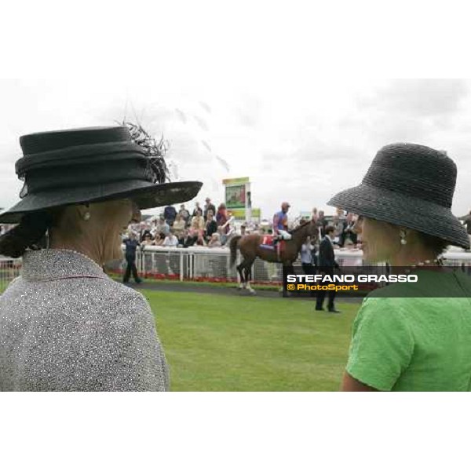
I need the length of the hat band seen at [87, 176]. About 29cm, I think.
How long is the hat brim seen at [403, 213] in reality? Maybe 33cm.
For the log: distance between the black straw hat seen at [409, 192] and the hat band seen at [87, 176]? 80cm
